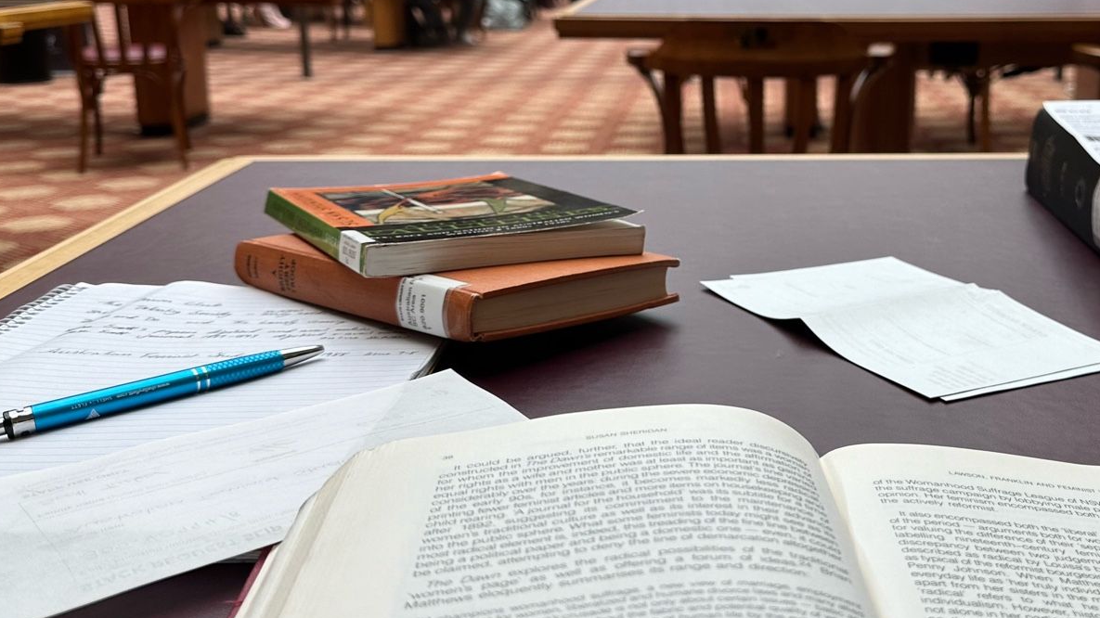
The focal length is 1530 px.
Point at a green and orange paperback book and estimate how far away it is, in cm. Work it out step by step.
Pixel: (454, 222)
Edge pixels: (265, 211), (643, 229)
Span in pixels = √((643 − 265)² + (229 − 211)²) = 378 px
Physical span ≈ 20.3 cm
Depth = focal length × physical span / span in pixels = 1530 × 20.3 / 378 = 82.2 cm
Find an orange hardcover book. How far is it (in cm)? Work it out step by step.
Pixel: (459, 289)
Edge pixels: (240, 277), (675, 296)
Span in pixels = √((675 − 240)² + (296 − 277)²) = 435 px
Physical span ≈ 22.4 cm
Depth = focal length × physical span / span in pixels = 1530 × 22.4 / 435 = 78.8 cm
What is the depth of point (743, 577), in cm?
52.0
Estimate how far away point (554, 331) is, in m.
0.81
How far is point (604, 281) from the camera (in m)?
0.80
